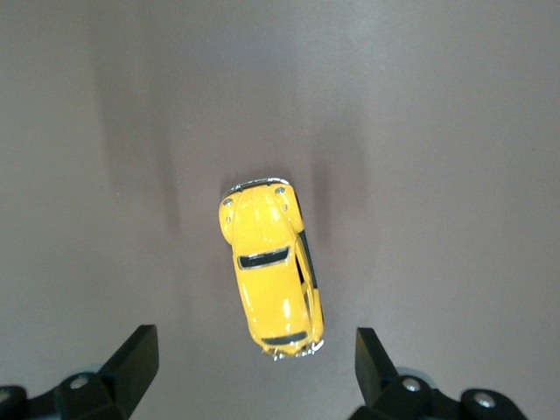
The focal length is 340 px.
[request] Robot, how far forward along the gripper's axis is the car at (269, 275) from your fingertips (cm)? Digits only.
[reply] 2.2
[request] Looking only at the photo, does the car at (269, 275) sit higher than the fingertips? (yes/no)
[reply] Yes.
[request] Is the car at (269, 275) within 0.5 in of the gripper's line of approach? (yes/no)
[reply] No.
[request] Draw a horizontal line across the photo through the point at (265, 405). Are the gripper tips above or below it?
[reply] Above.
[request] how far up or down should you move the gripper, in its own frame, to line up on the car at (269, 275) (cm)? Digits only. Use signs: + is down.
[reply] -2.3
